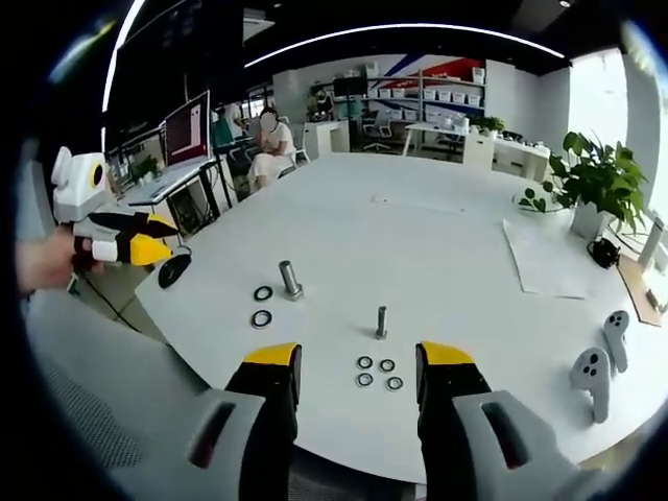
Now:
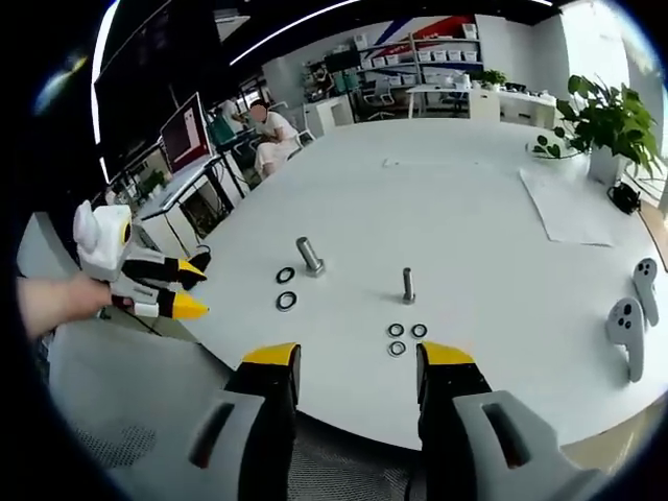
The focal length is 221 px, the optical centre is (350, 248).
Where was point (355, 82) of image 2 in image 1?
[358, 110]
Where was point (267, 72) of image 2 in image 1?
[276, 83]
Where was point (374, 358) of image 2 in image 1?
[343, 387]
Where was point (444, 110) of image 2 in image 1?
[438, 150]
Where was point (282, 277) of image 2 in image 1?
[259, 295]
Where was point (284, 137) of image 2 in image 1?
[284, 151]
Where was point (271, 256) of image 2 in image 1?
[252, 272]
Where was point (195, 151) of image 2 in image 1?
[194, 150]
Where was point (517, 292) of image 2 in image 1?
[485, 338]
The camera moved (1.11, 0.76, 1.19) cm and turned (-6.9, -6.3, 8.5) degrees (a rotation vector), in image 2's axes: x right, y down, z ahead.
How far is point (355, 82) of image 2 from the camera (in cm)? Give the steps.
In image 1: (358, 110)
Lens distortion: too large to triangulate
Depth by eye ≈ 335.5 cm
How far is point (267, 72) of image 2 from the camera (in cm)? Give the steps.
In image 1: (276, 83)
Lens distortion: too large to triangulate
Depth by eye ≈ 418.7 cm
